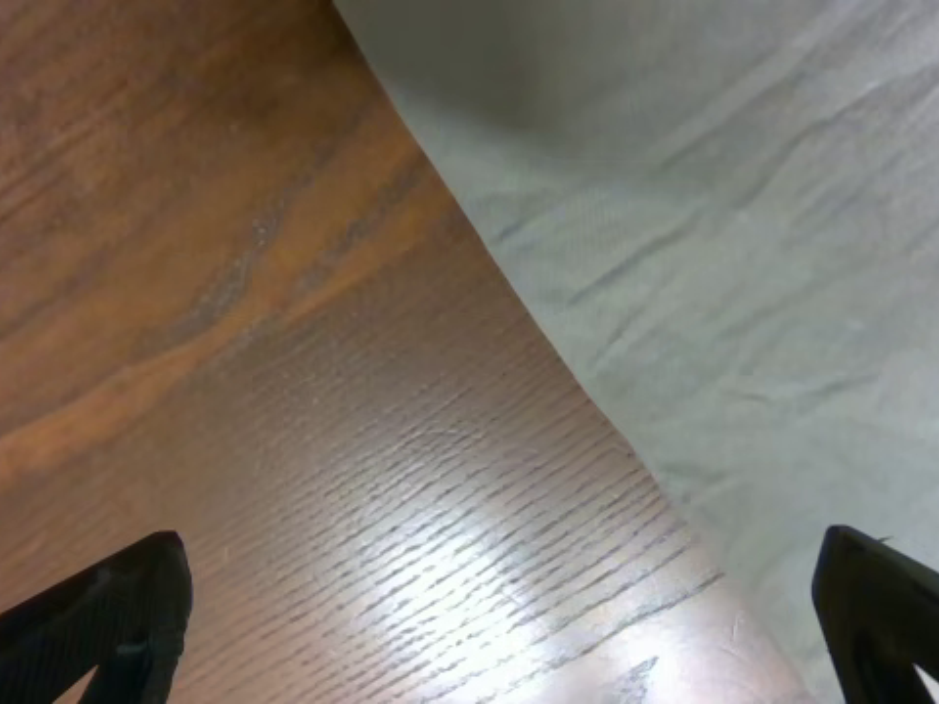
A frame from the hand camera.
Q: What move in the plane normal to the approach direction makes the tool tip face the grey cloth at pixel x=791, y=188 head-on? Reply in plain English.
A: The sideways and vertical offset from the gripper's axis to the grey cloth is 8.8 cm to the right and 3.6 cm up.
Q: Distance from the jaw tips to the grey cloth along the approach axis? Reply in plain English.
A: The gripper's remaining advance to be level with the grey cloth is 12.3 cm.
